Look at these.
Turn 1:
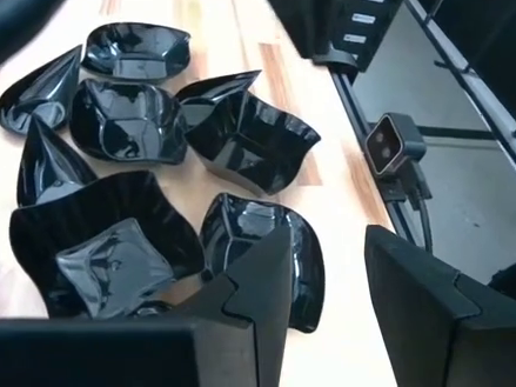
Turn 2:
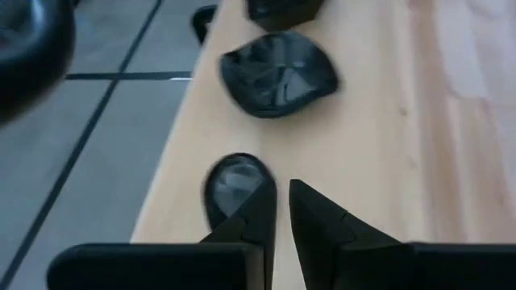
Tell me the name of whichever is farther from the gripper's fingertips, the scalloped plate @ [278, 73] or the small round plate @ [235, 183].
scalloped plate
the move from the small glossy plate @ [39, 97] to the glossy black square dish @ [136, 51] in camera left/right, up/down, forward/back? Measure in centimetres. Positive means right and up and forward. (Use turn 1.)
(5.2, 5.4, 5.6)
